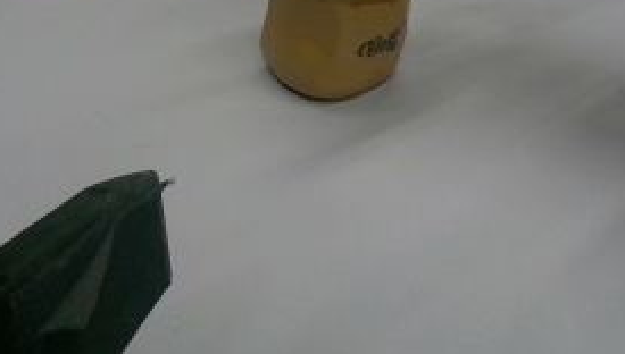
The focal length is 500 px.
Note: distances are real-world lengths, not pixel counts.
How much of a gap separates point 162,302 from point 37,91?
5.89 inches

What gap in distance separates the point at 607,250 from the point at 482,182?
6.4cm

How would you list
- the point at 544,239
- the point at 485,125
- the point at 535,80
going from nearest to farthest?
the point at 544,239, the point at 485,125, the point at 535,80

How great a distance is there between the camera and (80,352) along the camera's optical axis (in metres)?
0.071

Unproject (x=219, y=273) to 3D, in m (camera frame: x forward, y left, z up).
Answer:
(0.191, 0.035, -0.036)

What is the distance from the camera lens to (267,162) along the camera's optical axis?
238 millimetres

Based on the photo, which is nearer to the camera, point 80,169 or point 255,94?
point 80,169

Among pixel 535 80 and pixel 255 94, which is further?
pixel 535 80

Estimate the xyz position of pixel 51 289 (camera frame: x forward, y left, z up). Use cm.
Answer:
(6.5, 3.3, -1.4)

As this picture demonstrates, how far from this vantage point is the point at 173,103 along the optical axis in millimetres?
266

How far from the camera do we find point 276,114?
26.6 centimetres

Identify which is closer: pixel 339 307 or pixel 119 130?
pixel 339 307

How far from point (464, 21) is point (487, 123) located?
0.132 m

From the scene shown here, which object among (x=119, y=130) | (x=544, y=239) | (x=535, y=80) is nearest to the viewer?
(x=544, y=239)

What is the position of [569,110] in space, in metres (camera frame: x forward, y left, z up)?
(0.291, -0.160, 0.042)

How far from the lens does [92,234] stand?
0.241 feet

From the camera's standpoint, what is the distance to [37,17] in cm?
31.9

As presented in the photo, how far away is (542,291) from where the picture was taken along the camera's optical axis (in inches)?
7.64

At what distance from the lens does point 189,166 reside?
232 mm

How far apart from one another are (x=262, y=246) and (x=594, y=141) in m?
0.201

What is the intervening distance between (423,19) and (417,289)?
24.3 cm

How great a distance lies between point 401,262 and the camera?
200 millimetres

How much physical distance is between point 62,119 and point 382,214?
161 mm
